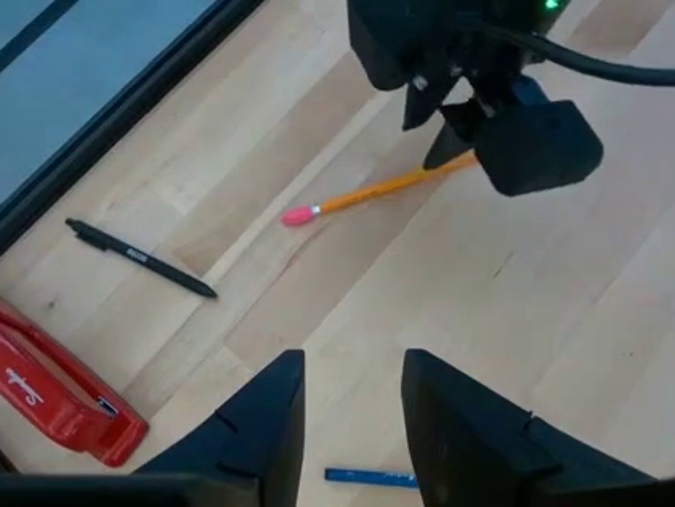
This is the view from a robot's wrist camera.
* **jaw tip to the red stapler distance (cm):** 29.3
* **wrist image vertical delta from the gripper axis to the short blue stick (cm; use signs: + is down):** 17.7
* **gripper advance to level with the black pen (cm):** 29.5
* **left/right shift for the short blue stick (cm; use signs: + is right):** 3.1
